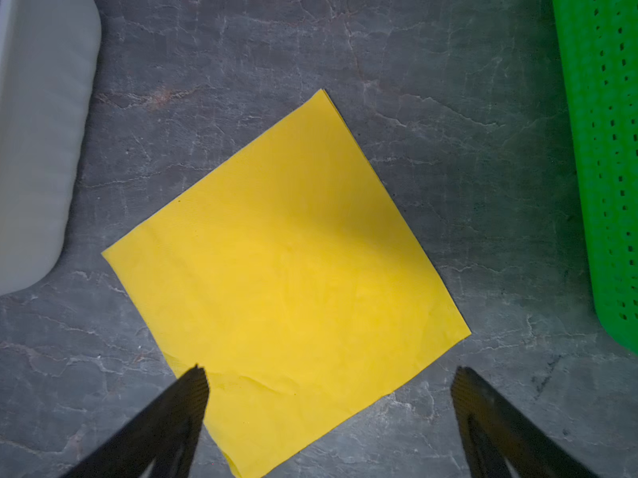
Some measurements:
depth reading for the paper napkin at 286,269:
200 mm
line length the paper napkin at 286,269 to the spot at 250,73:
139 mm
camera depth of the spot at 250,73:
199 mm
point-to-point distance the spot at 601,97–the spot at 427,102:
96 mm
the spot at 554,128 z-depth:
182 mm
